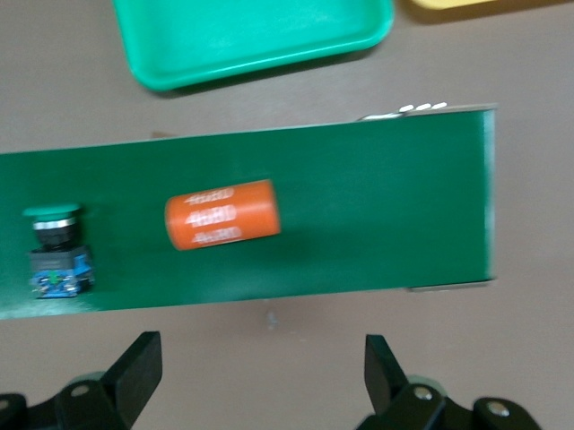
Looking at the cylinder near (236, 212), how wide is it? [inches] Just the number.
1.6
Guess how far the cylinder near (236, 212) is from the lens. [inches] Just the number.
9.9
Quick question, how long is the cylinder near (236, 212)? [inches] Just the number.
3.3
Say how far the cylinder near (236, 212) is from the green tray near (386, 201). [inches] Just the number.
5.2
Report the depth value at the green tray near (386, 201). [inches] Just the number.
11.8
